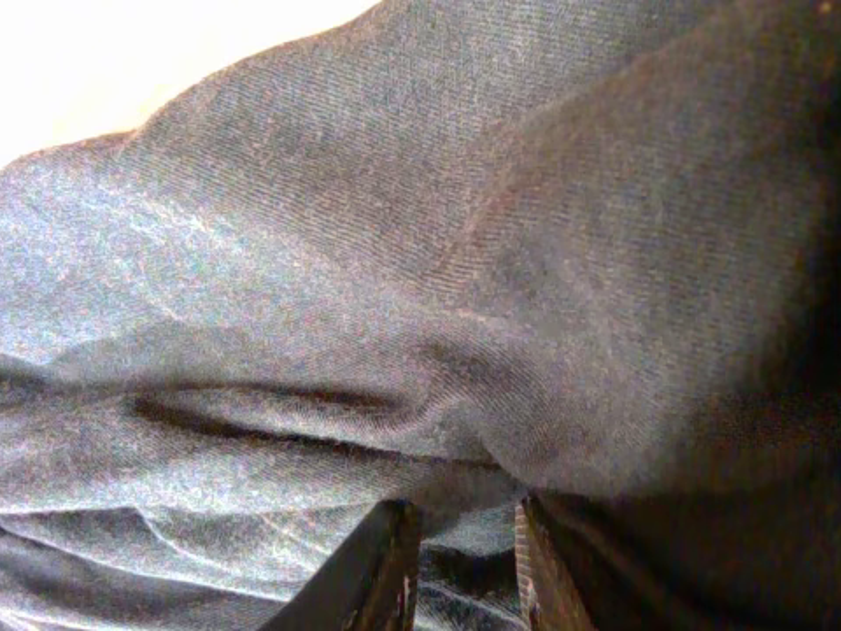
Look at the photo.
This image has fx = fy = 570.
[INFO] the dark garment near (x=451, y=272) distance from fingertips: 43 mm
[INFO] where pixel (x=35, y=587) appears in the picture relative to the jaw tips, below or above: below
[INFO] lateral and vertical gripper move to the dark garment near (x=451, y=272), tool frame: 2 mm to the left / 42 mm up
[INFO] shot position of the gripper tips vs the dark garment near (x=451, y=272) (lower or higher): lower
